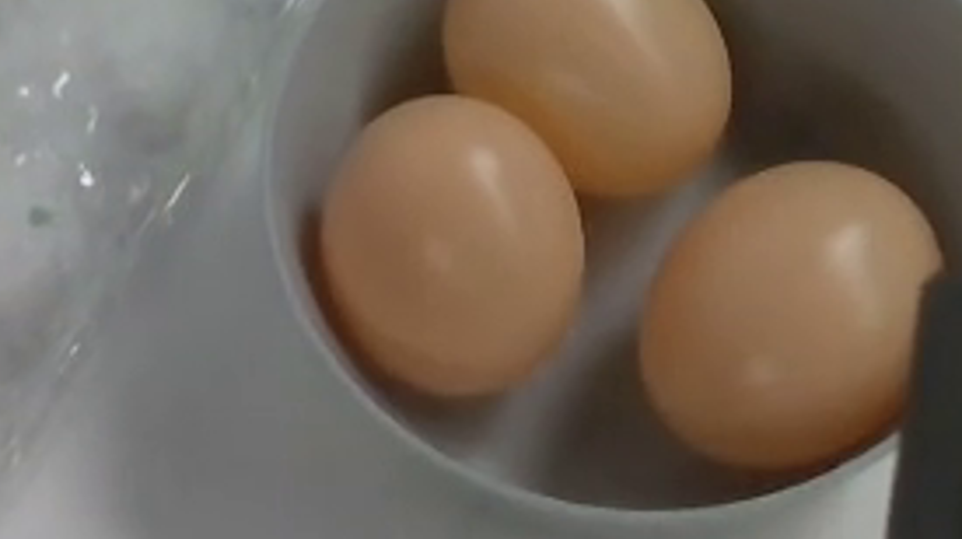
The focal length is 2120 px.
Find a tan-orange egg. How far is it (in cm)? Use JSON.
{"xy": [446, 218], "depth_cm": 33.2}
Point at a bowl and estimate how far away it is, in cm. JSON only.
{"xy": [865, 61], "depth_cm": 36.7}
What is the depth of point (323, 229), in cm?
35.2
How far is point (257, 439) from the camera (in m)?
0.369
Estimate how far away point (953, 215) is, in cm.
34.6
